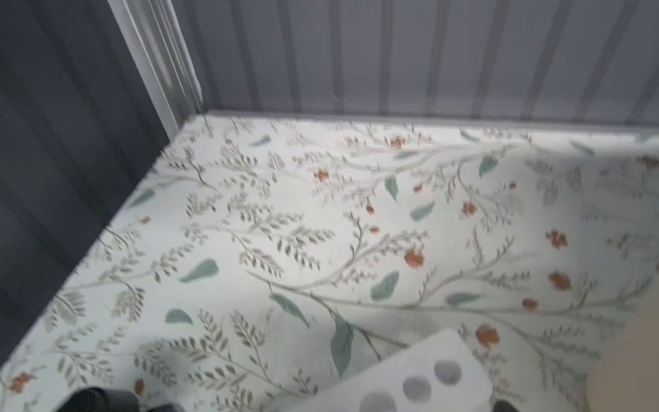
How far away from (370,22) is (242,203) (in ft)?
0.752

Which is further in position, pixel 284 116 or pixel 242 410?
pixel 284 116

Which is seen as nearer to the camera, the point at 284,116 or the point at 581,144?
the point at 581,144

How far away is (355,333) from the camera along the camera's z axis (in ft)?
0.797

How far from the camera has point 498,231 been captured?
29.4 cm

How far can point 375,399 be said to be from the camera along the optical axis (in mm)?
169

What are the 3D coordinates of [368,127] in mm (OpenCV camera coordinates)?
(45, -82, 407)

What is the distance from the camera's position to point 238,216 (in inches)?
12.88

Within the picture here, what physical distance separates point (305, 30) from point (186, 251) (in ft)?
0.864

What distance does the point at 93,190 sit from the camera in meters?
0.368

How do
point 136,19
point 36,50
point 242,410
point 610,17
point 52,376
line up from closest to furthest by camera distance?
point 242,410 → point 52,376 → point 36,50 → point 610,17 → point 136,19

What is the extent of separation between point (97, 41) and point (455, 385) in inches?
16.89

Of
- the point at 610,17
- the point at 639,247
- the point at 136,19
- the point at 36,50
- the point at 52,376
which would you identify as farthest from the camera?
the point at 136,19

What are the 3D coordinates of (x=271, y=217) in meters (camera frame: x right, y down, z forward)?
(-0.053, 0.010, 0.325)

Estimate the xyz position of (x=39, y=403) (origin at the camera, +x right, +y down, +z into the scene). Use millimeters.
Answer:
(-189, 120, 227)

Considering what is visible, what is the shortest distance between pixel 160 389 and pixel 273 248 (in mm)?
123

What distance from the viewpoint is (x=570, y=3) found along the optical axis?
34.4 cm

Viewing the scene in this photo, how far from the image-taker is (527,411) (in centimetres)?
20.0

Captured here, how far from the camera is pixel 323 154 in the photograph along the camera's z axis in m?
0.379

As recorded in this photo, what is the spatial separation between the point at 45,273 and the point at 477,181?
0.406 meters

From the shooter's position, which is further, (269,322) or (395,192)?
(395,192)

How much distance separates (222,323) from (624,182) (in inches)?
14.44

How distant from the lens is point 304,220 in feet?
1.042
